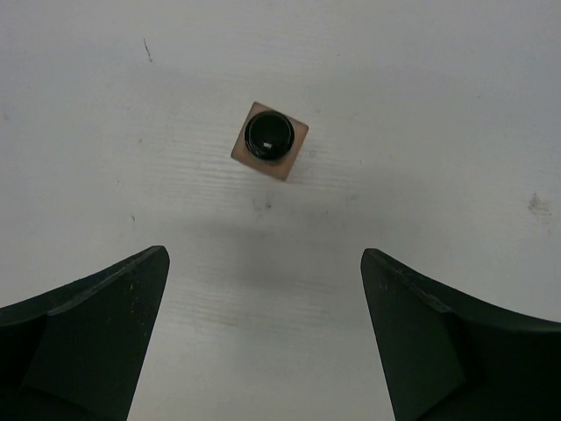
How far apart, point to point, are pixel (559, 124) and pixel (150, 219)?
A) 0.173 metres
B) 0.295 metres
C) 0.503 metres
B) 0.295 metres
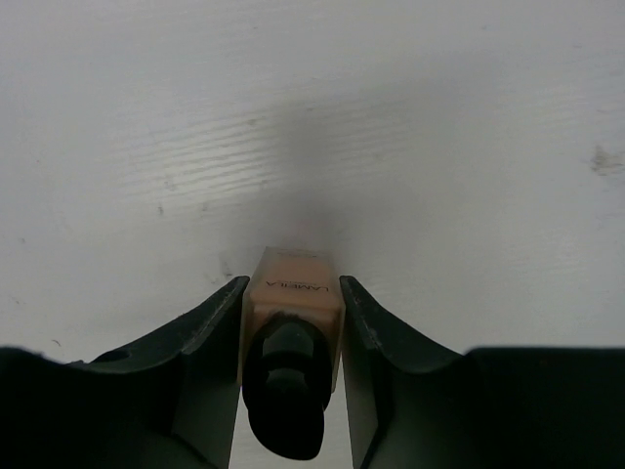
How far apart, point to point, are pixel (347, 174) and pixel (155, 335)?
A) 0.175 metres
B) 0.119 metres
B) 0.119 metres
